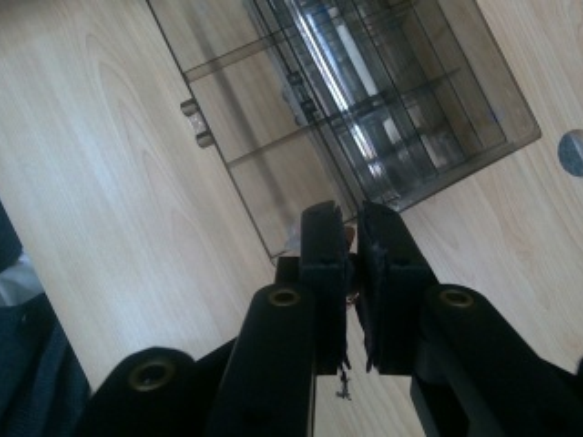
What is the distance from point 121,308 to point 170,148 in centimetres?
14.6

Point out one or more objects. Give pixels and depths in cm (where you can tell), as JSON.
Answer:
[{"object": "box", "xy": [359, 90], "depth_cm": 28.5}, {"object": "chain", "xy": [345, 388]}]

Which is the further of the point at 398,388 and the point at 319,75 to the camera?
the point at 398,388

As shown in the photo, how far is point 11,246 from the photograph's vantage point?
0.396m

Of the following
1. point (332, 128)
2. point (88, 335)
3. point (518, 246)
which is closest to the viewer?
point (332, 128)

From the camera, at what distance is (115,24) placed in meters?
0.358

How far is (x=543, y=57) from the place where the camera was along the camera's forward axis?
39.3cm

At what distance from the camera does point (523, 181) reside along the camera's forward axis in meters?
0.385

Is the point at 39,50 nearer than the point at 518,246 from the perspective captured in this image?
Yes

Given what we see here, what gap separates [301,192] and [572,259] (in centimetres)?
28.3

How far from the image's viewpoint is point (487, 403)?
49 mm

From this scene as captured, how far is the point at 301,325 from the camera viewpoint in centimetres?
6.6

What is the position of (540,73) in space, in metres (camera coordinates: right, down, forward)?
(0.255, -0.149, 0.393)

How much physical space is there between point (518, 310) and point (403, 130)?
231mm

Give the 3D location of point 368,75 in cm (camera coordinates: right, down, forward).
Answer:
(5.7, -10.5, 28.8)

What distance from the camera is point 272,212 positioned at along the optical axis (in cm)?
36.2

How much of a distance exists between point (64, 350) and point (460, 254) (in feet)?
1.268

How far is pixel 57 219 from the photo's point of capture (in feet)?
1.141
